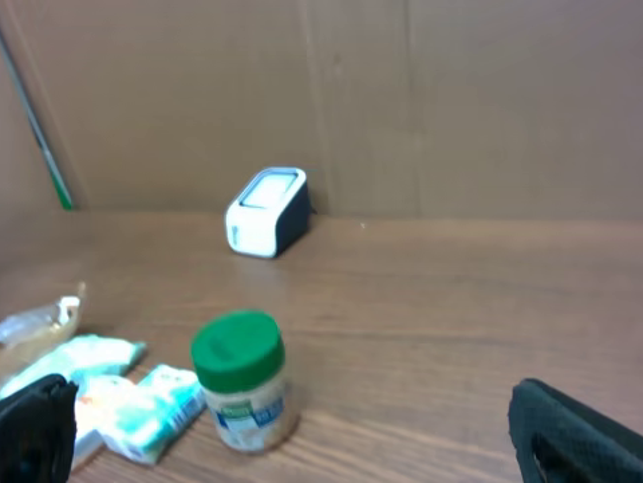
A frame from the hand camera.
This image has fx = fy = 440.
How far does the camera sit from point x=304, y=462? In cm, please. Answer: about 30.6 centimeters
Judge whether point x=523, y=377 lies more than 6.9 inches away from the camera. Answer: yes
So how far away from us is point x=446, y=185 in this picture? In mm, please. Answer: about 614 millimeters
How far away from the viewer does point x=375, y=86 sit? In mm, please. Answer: about 590 millimeters
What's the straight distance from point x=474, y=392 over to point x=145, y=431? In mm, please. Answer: about 252 millimeters
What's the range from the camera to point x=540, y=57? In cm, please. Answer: about 50.4 centimeters
